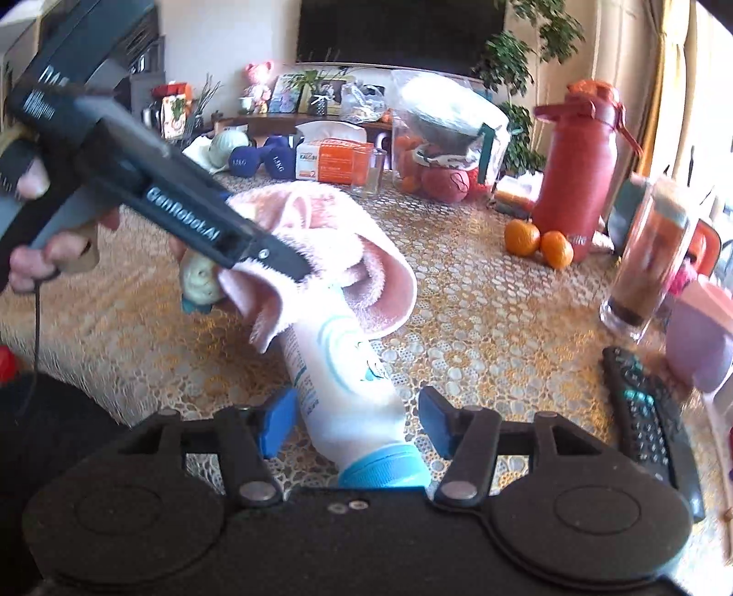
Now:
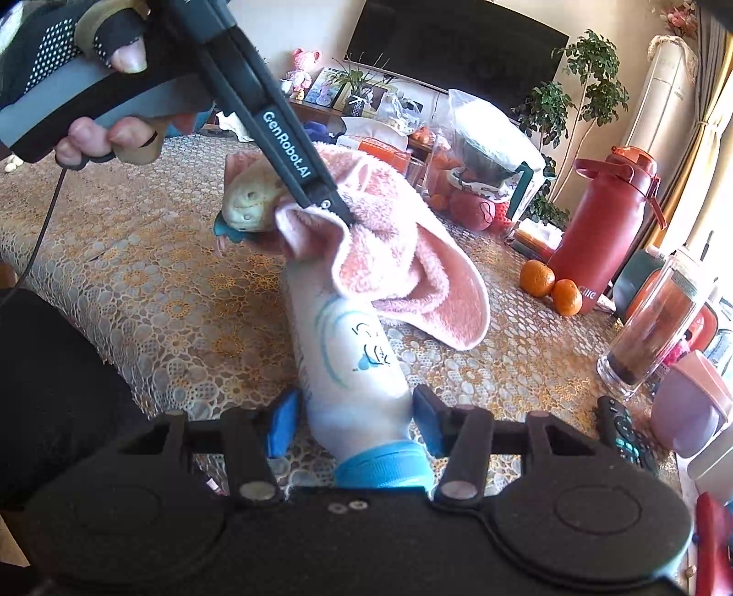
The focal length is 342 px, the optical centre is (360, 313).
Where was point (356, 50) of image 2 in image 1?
[304, 50]
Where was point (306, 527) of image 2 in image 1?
on the gripper
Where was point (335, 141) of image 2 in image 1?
[294, 153]
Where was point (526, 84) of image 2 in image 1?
[480, 39]
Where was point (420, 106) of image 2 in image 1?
[382, 88]
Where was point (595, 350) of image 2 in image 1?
[596, 297]
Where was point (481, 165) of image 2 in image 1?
[442, 138]
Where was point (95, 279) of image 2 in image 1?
[93, 352]
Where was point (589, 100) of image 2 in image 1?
[544, 40]
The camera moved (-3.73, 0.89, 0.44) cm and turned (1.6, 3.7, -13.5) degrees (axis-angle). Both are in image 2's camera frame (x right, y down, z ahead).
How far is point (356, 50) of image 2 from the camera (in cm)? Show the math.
Same point in image 1: (304, 50)
Lens distortion: too large to triangulate
Depth by eye ≈ 161.3 cm
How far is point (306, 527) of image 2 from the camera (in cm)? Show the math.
Same point in image 1: it moves with the camera, so can't triangulate
Depth by eye ≈ 4.8 cm
